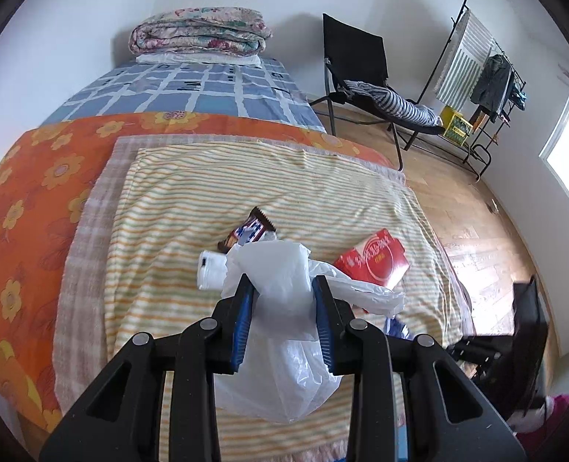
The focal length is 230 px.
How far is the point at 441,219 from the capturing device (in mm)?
1104

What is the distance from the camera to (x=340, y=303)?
0.094 m

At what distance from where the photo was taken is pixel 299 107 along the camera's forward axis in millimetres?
695

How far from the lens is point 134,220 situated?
24.3 centimetres

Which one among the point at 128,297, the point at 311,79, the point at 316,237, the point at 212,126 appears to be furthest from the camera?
the point at 311,79

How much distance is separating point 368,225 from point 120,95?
2.720ft

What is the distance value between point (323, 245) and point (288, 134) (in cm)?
31.8

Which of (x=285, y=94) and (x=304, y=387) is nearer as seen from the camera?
(x=304, y=387)

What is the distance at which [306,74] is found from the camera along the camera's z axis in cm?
145.3

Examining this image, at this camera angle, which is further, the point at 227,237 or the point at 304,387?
the point at 227,237

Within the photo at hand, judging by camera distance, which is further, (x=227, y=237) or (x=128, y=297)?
(x=227, y=237)

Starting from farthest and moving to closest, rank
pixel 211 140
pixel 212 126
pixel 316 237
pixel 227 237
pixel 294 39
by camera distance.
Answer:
pixel 294 39
pixel 212 126
pixel 211 140
pixel 316 237
pixel 227 237

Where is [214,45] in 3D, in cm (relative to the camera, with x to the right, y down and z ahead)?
(-35.0, -92.9, 82.0)

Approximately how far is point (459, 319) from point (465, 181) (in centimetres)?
218.2

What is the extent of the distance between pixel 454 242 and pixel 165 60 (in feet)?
5.945

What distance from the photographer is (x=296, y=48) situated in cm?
127.8

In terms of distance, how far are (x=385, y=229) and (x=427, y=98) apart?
6.507 feet

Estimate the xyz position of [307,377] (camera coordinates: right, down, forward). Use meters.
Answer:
(0.012, 0.076, 0.100)

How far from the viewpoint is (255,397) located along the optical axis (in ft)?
0.309

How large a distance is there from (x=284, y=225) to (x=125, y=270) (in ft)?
0.703

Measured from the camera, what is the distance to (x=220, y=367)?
0.207ft

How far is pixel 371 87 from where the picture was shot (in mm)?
883

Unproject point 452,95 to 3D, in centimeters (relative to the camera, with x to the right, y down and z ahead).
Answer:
(141.7, -111.6, 126.0)
